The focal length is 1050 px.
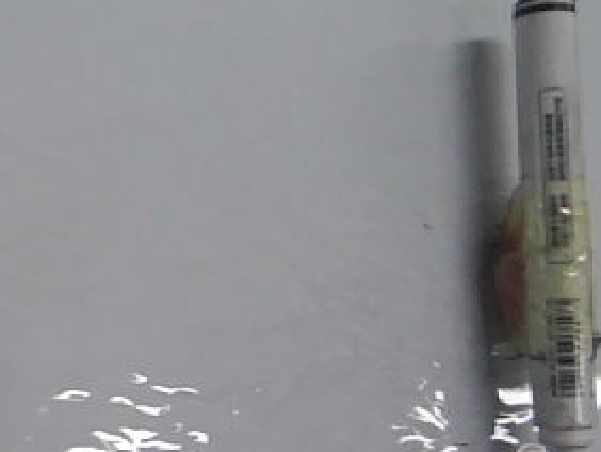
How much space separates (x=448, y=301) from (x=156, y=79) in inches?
3.80

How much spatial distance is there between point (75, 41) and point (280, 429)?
4.16 inches

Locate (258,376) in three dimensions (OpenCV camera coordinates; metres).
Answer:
(-0.010, 0.037, 0.256)

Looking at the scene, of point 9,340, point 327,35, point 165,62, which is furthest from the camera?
point 327,35

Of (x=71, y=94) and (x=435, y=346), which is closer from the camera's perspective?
(x=71, y=94)

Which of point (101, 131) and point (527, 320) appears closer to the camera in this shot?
point (101, 131)

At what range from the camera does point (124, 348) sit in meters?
0.242

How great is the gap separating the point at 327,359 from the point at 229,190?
0.049 m

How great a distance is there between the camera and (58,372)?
0.234 m

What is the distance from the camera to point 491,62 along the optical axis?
0.297m

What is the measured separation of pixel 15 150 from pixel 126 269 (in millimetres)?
38

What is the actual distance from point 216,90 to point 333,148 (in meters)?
0.035

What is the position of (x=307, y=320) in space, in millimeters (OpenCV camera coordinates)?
(2, 24, 264)

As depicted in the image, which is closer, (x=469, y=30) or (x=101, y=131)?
(x=101, y=131)

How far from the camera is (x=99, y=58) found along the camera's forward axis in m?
0.246

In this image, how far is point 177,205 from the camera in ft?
0.824

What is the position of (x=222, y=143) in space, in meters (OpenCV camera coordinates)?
(-0.019, -0.020, 0.258)

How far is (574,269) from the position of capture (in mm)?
271

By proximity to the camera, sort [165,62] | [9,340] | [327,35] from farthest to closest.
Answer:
1. [327,35]
2. [165,62]
3. [9,340]

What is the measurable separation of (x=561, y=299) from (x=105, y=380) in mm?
114

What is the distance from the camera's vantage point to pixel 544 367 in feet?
0.894

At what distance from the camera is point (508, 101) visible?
29.8 centimetres

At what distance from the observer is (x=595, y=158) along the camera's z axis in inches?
12.16
